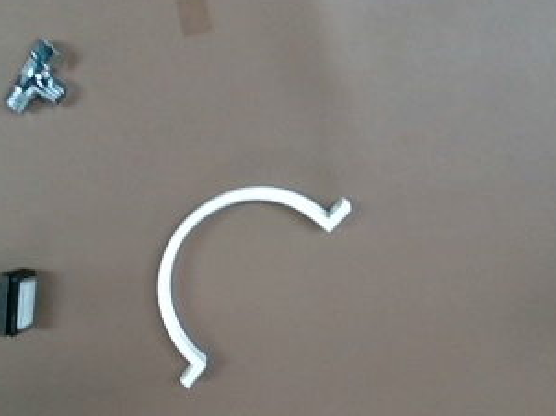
[INFO] distance camera to the spot at pixel <396, 105>: 574 mm
[INFO] estimated depth of the spot at pixel <277, 394>: 594 mm
[INFO] the spot at pixel <207, 34> camera distance: 563 mm
